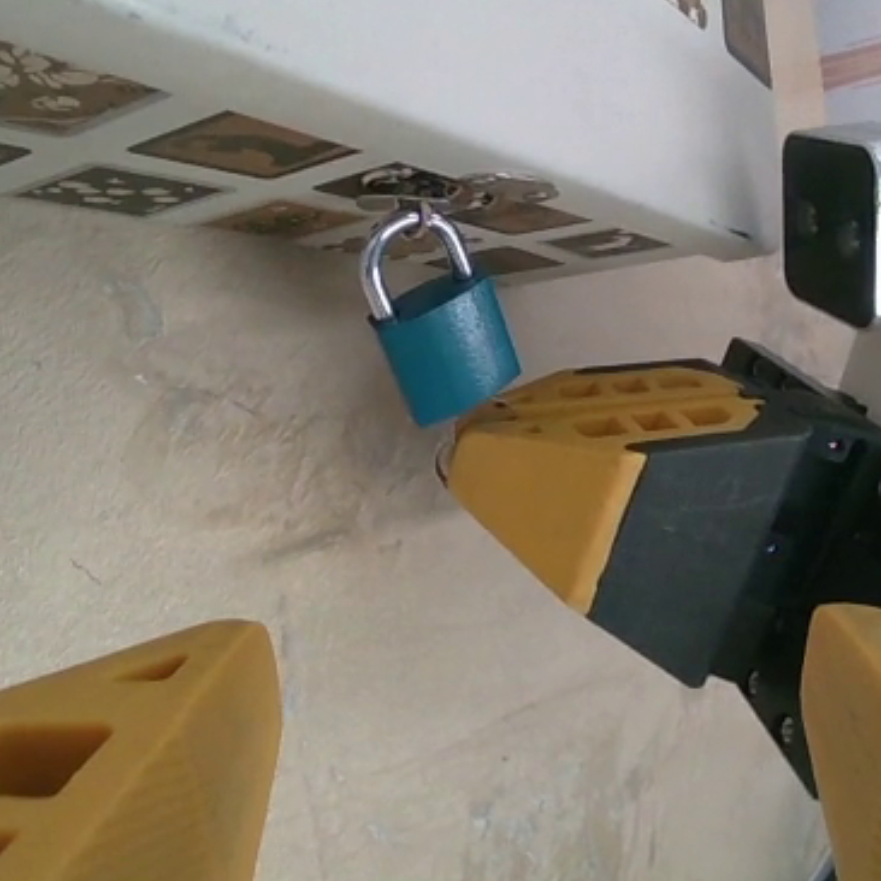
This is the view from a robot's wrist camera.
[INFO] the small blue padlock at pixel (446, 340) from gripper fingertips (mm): 91
